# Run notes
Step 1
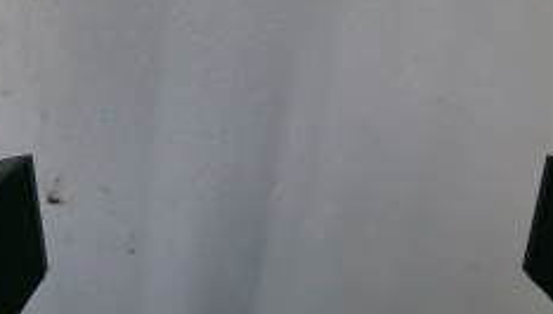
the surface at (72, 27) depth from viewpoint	0.208 m
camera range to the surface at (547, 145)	0.231 m
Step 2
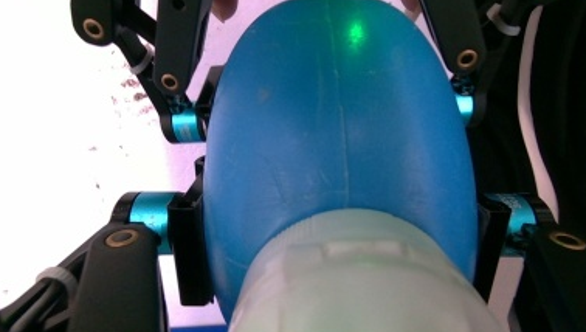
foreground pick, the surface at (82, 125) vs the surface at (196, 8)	The surface at (196, 8)
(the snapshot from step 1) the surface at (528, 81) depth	0.223 m
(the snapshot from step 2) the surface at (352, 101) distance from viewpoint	0.061 m
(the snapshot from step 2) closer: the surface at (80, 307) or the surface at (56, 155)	The surface at (80, 307)
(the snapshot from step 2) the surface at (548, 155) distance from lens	0.335 m
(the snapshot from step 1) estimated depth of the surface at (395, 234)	0.238 m
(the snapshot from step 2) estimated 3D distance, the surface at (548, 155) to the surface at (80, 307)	0.406 m
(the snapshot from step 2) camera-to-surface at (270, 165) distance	0.062 m
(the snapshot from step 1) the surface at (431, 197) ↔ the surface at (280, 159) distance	0.070 m
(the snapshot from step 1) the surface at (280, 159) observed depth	0.226 m
